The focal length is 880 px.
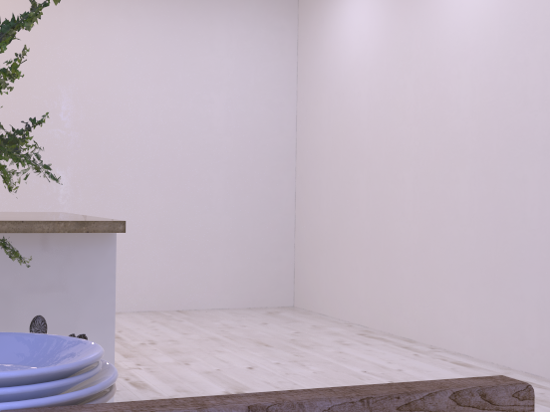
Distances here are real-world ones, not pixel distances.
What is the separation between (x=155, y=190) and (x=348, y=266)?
1.60 metres

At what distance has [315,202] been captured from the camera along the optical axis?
7.13m

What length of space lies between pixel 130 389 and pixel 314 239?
3156mm

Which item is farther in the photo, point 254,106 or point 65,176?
point 254,106

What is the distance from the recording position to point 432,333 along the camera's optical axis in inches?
225

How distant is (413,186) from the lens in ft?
19.3

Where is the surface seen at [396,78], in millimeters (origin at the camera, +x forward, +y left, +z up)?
(6091, -817, 871)

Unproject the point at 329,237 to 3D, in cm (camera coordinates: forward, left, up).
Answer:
(692, -42, -24)

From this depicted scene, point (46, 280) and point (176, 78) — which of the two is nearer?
point (46, 280)

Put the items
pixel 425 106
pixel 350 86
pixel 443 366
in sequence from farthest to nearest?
pixel 350 86, pixel 425 106, pixel 443 366

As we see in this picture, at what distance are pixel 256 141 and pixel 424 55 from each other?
6.27 ft

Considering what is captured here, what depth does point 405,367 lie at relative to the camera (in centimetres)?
498

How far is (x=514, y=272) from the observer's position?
198 inches

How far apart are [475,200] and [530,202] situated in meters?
0.46

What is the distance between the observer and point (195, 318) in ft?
21.6

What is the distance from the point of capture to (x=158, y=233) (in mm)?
6932

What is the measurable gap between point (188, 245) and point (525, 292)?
9.60 feet

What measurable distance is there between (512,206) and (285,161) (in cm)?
267

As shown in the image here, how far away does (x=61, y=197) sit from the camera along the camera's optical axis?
6592mm

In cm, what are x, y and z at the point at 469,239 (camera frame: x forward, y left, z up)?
(538, -115, -20)

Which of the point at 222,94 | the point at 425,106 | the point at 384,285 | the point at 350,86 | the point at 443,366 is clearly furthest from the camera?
the point at 222,94

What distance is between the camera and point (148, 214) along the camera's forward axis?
271 inches
